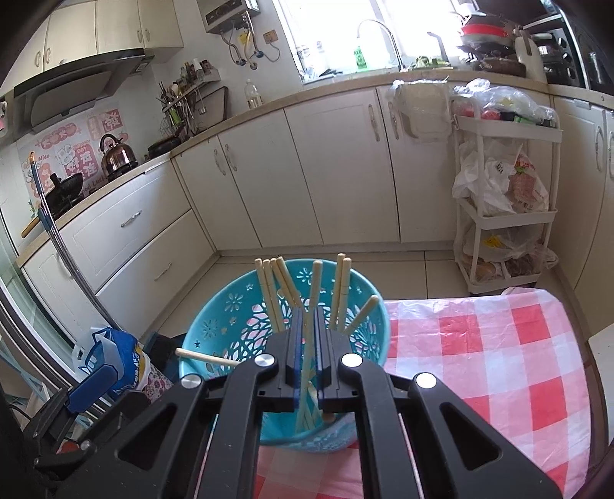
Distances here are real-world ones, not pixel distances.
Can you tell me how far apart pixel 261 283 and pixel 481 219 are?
0.670m

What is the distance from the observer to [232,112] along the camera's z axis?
4.341 feet

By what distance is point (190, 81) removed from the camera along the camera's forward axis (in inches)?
45.12

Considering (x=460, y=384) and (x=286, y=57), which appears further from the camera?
(x=286, y=57)

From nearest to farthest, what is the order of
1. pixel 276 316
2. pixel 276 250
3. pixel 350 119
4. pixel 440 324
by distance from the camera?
1. pixel 276 316
2. pixel 440 324
3. pixel 350 119
4. pixel 276 250

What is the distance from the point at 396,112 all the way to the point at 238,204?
86.4 centimetres

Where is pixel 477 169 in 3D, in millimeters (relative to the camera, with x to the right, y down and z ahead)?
(479, -248, 507)

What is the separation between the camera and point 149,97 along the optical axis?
4.007 ft

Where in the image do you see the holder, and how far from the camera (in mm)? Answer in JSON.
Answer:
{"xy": [215, 326], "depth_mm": 160}

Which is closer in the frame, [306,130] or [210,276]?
[306,130]

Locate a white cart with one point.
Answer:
[507, 184]

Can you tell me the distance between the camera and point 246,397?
0.199 ft

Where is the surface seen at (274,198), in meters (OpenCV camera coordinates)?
(-0.159, -0.277, 1.078)

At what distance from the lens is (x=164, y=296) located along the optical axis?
1.083 meters

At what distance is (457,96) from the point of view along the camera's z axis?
17.80 inches

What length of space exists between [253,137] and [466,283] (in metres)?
1.071

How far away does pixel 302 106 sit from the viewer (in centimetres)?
77.1

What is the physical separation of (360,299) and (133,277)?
1163 mm

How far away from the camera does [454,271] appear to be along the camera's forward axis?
858 millimetres
